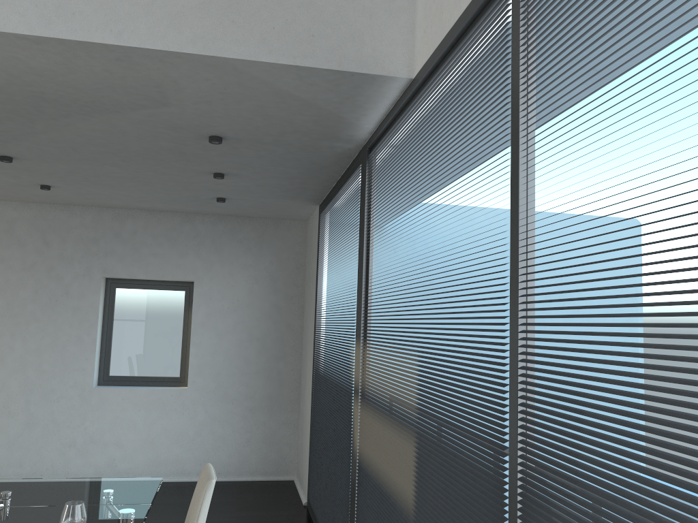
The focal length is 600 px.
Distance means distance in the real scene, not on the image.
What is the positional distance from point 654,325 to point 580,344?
0.24 metres

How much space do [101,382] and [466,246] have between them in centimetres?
520

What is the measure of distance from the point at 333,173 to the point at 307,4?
1849mm

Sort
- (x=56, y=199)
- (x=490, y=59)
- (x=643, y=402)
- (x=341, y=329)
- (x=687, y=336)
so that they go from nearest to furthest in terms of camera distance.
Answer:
(x=687, y=336)
(x=643, y=402)
(x=490, y=59)
(x=341, y=329)
(x=56, y=199)

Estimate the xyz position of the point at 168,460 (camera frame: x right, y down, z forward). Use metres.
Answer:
(-1.79, 1.98, 6.01)

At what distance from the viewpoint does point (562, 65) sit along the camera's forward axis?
142cm

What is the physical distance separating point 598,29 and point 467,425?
1.18 m

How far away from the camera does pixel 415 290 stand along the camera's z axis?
102 inches

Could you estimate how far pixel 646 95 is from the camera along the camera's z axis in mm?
1133

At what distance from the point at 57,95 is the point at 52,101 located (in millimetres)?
117

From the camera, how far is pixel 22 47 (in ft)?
8.29

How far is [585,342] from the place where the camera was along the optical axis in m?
1.27

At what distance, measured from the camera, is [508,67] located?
179cm

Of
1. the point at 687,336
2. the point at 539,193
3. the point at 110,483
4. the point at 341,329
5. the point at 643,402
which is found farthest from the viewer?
the point at 341,329

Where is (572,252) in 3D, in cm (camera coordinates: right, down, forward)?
(50, -2, 135)

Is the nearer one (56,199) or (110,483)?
(110,483)

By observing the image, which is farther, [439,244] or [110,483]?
[110,483]

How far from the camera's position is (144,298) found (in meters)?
6.32

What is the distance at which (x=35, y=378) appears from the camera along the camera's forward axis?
19.2 ft

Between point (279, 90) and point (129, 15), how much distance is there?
0.73 metres

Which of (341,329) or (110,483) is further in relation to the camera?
(341,329)

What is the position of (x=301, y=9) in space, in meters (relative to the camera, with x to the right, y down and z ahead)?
(-0.21, -1.10, 2.64)

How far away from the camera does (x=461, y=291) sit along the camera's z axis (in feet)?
6.79
